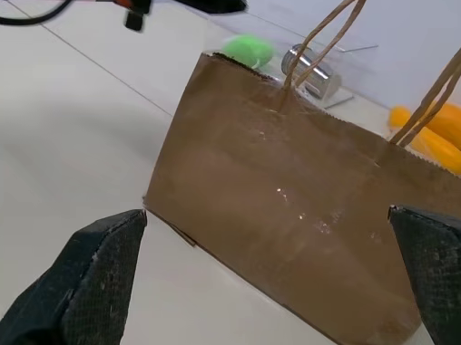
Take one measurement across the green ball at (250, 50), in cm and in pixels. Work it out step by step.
True span ≈ 7.8 cm
Opposite edges: (230, 40), (269, 59)
Span in pixels = sqrt((269 - 230)^2 + (59 - 40)^2) = 43 px
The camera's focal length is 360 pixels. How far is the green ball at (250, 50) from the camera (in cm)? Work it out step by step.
Depth = focal length * true span / span in pixels = 360 * 7.8 / 43 = 65.3 cm
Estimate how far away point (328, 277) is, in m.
0.23
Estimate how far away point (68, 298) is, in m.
0.06
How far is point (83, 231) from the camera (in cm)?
7.8
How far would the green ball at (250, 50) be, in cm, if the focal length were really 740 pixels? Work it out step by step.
Depth = focal length * true span / span in pixels = 740 * 7.8 / 43 = 134.2 cm
